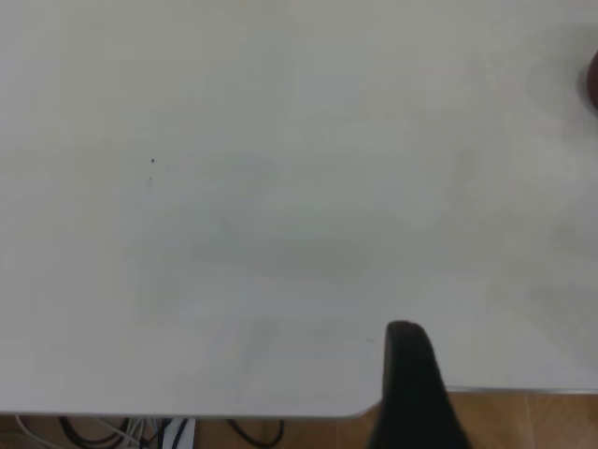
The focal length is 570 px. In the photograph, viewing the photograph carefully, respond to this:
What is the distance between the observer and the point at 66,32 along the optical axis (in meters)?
0.625

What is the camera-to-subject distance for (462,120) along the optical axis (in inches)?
22.59

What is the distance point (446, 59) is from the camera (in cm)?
60.7

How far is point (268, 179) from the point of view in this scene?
0.545 metres

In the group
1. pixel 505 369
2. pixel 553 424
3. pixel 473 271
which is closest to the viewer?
pixel 505 369

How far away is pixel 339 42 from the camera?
0.618m

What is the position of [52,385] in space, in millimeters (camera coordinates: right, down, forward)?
(-202, 124, 462)

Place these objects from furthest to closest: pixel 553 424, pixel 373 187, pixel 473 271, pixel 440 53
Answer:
pixel 553 424
pixel 440 53
pixel 373 187
pixel 473 271

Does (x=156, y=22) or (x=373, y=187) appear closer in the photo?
(x=373, y=187)

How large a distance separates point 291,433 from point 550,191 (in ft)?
3.271

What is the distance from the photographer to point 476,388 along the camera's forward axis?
461 mm

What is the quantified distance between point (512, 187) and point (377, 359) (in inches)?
8.32

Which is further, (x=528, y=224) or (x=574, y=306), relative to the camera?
(x=528, y=224)

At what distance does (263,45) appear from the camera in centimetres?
61.6

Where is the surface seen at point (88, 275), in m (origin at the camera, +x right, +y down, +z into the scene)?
(-0.189, 0.039, 0.503)

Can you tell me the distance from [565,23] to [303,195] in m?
0.355

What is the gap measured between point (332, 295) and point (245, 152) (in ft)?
0.549

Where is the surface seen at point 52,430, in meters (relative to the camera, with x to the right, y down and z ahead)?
(-0.586, 0.463, 1.341)

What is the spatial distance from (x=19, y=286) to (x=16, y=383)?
84 mm

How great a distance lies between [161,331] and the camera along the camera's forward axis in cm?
48.1

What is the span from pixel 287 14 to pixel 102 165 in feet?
0.859

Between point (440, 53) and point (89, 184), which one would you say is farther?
point (440, 53)

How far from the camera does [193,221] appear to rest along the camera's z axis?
1.725 feet
